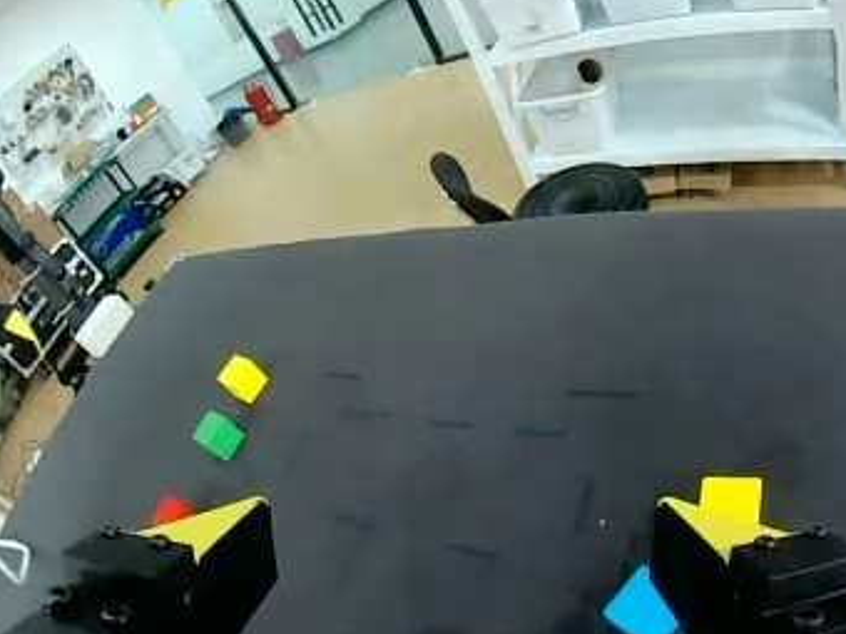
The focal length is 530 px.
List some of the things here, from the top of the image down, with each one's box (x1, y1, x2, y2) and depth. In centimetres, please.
- white metal shelf: [488, 0, 831, 67], 109.5 cm
- white plastic bin: [515, 57, 615, 157], 151.4 cm
- yellow cube: [219, 356, 269, 405], 44.6 cm
- green cube: [194, 410, 246, 462], 40.9 cm
- yellow cube: [699, 477, 764, 525], 21.6 cm

